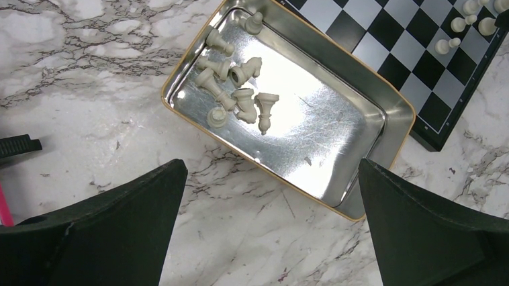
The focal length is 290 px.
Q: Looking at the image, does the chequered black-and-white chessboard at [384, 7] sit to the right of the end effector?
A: yes
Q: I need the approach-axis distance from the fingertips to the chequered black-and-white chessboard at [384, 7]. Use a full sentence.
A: Moving straight along its axis, the tool tip reaches the level of the chequered black-and-white chessboard at [384, 7] after 0.20 m.
